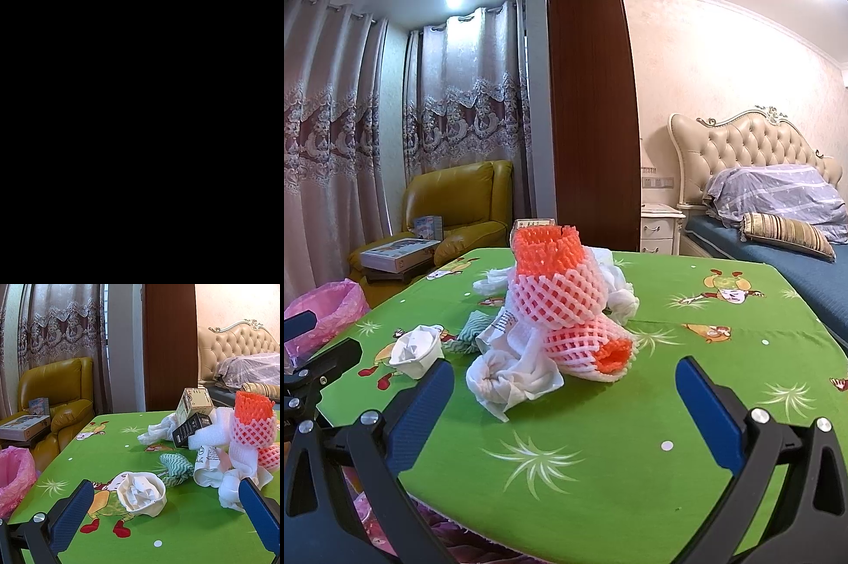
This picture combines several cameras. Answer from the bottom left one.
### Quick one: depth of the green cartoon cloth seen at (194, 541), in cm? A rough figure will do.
Maybe 17 cm.

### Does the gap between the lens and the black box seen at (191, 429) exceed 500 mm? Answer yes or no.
no

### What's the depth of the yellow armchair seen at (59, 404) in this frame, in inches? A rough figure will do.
Depth: 59 in.

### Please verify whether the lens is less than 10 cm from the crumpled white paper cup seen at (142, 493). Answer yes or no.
no

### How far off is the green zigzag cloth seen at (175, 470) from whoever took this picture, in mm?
About 268 mm.

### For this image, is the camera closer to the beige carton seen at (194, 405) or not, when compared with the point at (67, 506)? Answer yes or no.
no

